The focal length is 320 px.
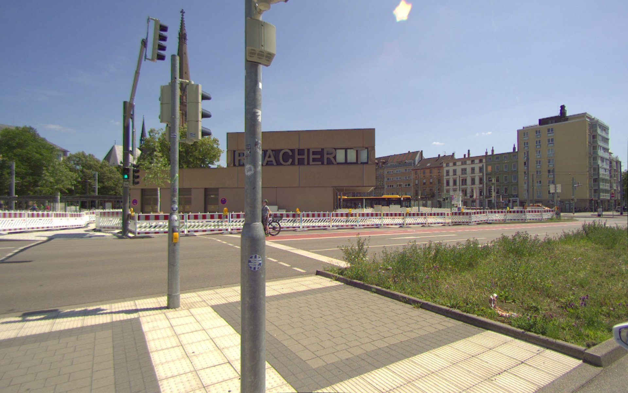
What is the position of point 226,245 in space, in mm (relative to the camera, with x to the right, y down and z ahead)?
(-2977, 1486, 10611)

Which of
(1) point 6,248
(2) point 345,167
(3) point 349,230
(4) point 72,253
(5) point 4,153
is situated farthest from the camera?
(5) point 4,153

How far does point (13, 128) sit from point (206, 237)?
303ft

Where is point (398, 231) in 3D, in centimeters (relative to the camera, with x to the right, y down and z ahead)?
(423, 161, 1649)

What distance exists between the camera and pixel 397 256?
5993 mm

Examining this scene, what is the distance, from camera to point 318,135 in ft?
89.9

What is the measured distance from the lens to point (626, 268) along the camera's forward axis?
644 centimetres

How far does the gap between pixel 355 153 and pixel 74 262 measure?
2221 cm

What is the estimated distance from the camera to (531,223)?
23.9 metres

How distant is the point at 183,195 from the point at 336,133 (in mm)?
14575

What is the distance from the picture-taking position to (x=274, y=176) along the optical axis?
27.7 metres

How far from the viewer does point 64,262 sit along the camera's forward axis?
7591 mm

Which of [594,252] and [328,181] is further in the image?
[328,181]

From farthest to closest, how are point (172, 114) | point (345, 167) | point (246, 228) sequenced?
point (345, 167) > point (172, 114) > point (246, 228)

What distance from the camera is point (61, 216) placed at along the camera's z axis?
2030 cm

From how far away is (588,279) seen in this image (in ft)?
19.6

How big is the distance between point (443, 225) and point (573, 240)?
9.60 metres

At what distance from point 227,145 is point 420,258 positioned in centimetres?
2418

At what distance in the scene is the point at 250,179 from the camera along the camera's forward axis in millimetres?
2066

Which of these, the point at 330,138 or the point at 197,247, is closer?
the point at 197,247

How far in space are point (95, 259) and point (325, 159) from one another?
23.4m

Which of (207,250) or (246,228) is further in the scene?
(207,250)

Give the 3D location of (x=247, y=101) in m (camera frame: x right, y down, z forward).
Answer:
(-0.43, -0.59, 2.03)
